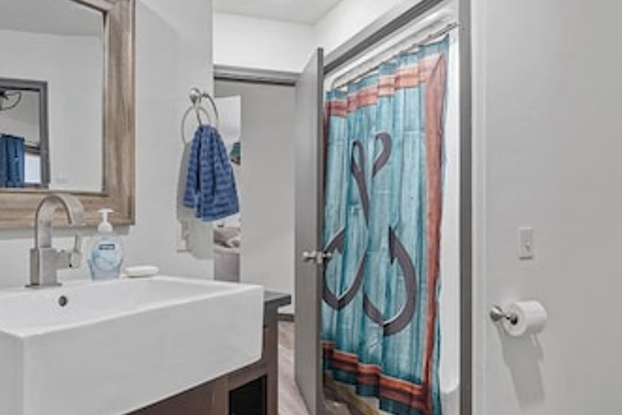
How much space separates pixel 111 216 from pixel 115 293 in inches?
12.5

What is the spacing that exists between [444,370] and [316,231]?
92cm

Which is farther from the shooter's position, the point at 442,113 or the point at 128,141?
the point at 442,113

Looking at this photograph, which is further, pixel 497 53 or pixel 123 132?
pixel 497 53

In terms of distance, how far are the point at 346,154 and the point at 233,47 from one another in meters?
0.96

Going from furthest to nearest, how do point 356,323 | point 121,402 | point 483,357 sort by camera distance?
1. point 356,323
2. point 483,357
3. point 121,402

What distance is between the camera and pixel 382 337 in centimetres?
282

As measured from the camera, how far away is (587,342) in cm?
222

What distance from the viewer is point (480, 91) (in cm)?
205

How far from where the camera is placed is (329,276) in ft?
10.8

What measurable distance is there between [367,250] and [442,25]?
1205 millimetres

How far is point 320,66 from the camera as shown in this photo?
2802 mm

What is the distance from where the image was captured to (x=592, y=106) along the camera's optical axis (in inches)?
87.8

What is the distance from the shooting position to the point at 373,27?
273cm

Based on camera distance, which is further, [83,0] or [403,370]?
[403,370]

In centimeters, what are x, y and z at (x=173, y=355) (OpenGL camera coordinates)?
(-24, -26, -95)

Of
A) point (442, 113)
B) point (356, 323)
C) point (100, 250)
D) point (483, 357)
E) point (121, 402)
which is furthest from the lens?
point (356, 323)

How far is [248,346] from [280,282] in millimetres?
4205

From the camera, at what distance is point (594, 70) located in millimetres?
2235

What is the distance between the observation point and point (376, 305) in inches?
113

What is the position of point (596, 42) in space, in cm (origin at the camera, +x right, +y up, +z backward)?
(114, 66, -224)

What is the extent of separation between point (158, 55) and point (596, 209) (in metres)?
1.78

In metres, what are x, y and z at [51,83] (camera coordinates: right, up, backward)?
(-0.71, 0.34, -1.47)
